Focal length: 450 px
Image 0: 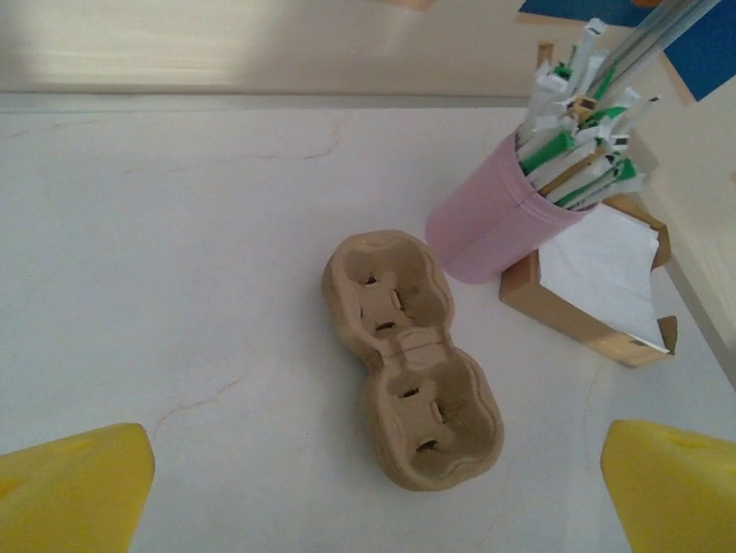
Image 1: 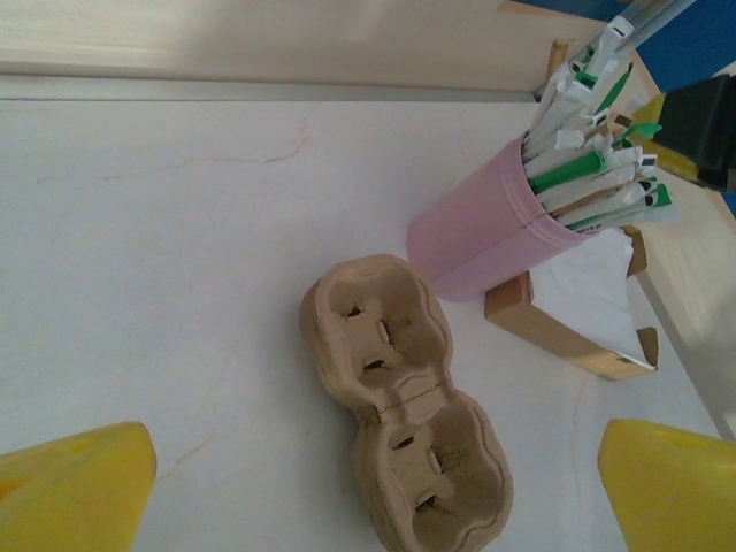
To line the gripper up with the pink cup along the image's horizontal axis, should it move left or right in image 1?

Right

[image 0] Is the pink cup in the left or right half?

Right

